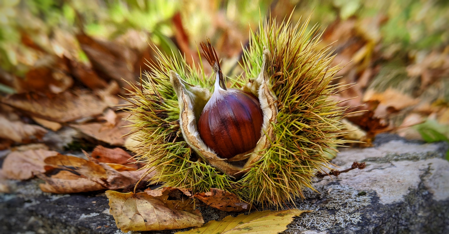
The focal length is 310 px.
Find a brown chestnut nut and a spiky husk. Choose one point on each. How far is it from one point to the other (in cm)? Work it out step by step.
Brown chestnut nut: at (228, 115), depth ≈ 12.8 cm
Spiky husk: at (291, 127), depth ≈ 12.4 cm
Gap in the image plane ≈ 2.5 cm
Depth gap = 12.8 − 12.4 = 0.4 cm
Distance = √(gap in the image plane² + depth gap²) = √(2.5² + 0.4²) = 2.5 cm
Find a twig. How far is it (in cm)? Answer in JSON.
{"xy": [339, 172], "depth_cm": 13.8}
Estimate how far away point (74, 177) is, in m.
0.165
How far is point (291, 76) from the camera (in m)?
0.125
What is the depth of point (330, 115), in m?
0.132
